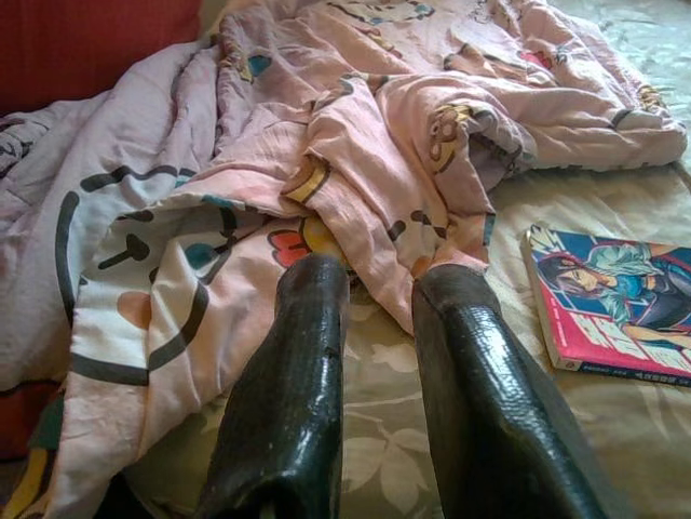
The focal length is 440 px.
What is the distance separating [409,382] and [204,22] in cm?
63.5

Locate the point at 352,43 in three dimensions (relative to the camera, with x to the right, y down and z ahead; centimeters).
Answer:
(0.6, -33.3, 66.5)

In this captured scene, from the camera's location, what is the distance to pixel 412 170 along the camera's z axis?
393 millimetres

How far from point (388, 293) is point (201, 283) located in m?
0.14

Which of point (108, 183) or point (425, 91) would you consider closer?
point (108, 183)

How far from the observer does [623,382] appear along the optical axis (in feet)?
1.05

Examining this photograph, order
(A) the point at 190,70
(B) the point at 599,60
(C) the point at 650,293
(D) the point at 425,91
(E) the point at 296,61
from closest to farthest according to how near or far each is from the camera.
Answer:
(C) the point at 650,293, (D) the point at 425,91, (A) the point at 190,70, (E) the point at 296,61, (B) the point at 599,60

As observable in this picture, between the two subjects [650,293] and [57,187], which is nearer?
[57,187]

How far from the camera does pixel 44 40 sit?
14.38 inches

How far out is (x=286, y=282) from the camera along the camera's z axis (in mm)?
91

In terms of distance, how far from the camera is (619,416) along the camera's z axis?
30.7 centimetres

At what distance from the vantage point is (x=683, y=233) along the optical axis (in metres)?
0.46

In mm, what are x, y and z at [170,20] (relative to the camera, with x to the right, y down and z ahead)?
(-224, -301, 539)

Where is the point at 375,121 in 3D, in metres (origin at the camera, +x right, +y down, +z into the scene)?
(0.026, -0.137, 0.429)

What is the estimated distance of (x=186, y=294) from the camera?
280mm

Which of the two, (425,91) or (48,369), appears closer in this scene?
(48,369)

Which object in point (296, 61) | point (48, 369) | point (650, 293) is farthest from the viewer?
point (296, 61)

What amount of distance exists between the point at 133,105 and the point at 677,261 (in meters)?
0.53

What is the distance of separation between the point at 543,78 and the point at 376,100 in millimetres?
341

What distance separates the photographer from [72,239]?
285 mm

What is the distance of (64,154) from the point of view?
1.097ft

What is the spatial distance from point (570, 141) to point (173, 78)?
1.480ft

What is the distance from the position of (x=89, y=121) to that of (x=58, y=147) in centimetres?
3.6
